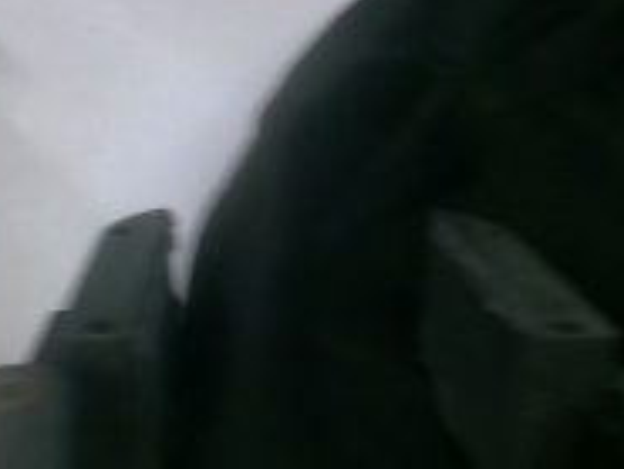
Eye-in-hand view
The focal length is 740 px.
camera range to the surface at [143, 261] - 86 mm
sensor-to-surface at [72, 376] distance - 70 mm
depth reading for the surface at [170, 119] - 146 mm
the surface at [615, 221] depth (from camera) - 123 mm
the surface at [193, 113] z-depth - 147 mm
